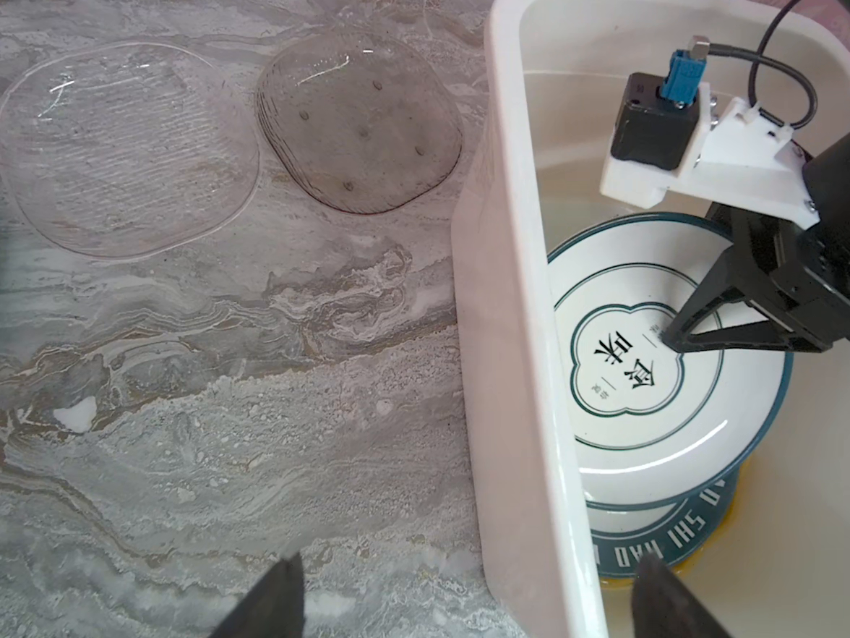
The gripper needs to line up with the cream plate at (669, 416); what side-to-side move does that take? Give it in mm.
127 millimetres to the right, more or less.
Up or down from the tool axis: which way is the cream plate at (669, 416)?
Move the gripper down.
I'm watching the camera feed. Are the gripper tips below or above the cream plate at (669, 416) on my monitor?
The gripper tips appear below the cream plate at (669, 416) in the image.
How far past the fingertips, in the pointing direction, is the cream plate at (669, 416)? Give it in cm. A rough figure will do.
Approx. 18 centimetres.
